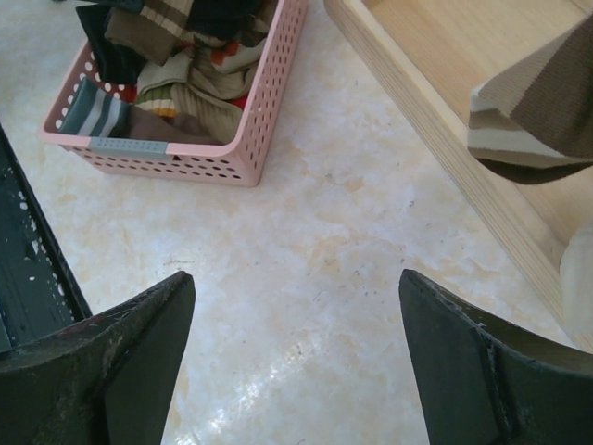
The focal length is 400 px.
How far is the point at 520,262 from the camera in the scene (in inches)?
12.58

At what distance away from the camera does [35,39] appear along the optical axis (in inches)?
23.03

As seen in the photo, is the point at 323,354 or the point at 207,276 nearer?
the point at 323,354

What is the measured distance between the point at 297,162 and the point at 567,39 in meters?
0.29

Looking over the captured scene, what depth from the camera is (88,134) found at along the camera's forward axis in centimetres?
40.8

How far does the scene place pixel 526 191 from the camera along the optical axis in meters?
0.35

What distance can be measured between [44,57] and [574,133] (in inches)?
25.66

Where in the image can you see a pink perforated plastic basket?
(193, 160)

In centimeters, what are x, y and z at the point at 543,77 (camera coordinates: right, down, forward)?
(8.7, -5.1, 13.8)

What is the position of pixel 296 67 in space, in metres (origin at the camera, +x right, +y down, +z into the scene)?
(0.000, -0.180, 0.465)

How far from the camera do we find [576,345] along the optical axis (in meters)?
0.29

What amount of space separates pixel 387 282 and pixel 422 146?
5.59 inches

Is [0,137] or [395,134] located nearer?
[395,134]

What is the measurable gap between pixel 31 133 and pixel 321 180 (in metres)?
0.38

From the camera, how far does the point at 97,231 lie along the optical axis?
0.43 m

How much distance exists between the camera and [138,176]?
0.45 metres

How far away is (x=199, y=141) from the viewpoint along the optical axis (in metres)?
0.38
